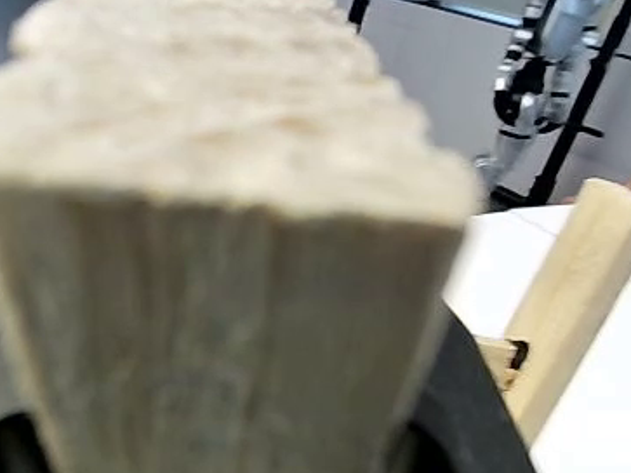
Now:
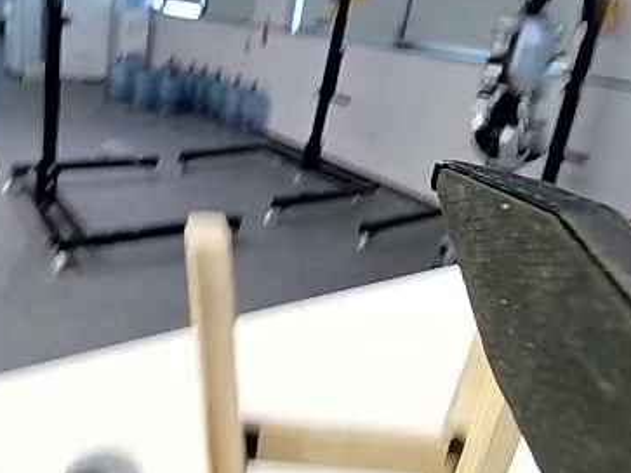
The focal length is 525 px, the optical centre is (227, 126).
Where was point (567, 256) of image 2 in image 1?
on the gripper
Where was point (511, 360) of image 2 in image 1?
on the gripper
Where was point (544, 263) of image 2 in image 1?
on the gripper
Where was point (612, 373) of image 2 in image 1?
on the gripper
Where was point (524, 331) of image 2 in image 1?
on the gripper
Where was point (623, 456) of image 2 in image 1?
on the gripper
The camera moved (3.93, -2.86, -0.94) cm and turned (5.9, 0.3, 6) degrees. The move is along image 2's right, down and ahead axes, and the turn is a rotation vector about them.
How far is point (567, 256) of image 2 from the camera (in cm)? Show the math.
In image 1: it moves with the camera, so can't triangulate
Depth ≈ 6.3 cm
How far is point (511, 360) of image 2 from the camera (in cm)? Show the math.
In image 1: it moves with the camera, so can't triangulate
Depth ≈ 7.3 cm
